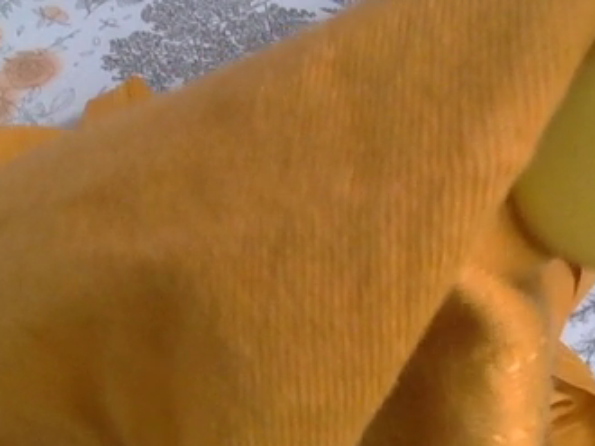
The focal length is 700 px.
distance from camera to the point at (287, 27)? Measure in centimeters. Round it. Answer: 45 centimeters
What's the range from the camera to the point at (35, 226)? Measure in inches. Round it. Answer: 3 inches
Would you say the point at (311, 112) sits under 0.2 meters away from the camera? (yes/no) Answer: Yes
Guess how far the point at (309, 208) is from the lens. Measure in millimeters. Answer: 60 millimeters
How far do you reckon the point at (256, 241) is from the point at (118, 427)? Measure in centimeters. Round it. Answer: 4 centimeters
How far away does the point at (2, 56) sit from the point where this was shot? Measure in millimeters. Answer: 393 millimeters
